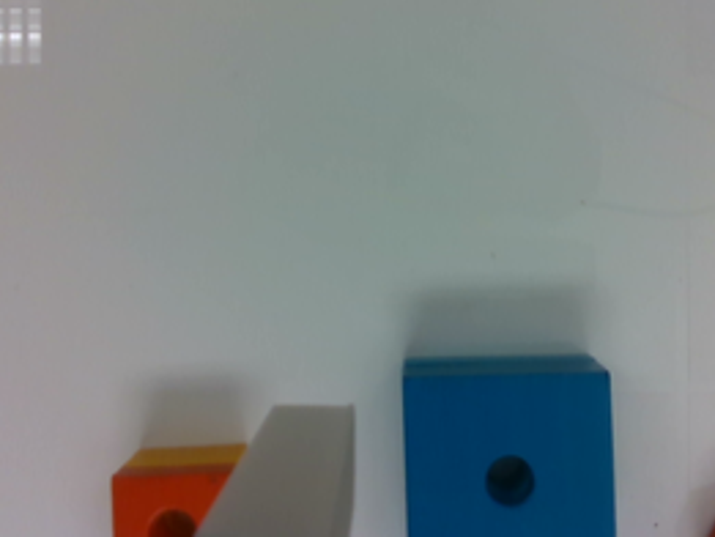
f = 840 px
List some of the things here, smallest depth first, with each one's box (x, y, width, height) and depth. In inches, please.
orange block: [112, 444, 135, 93], 10.9 in
blue block: [403, 356, 213, 181], 10.9 in
yellow block: [123, 444, 124, 25], 11.7 in

